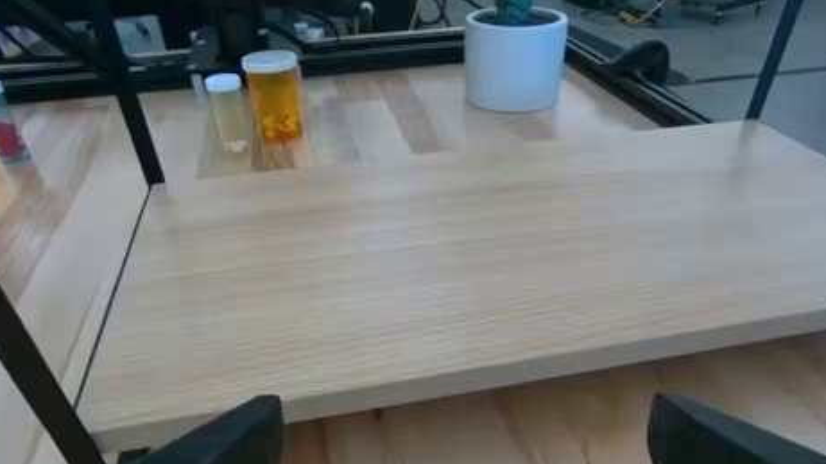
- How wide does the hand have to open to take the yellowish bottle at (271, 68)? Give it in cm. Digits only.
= 4.5
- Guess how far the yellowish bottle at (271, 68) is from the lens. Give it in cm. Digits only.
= 50.5
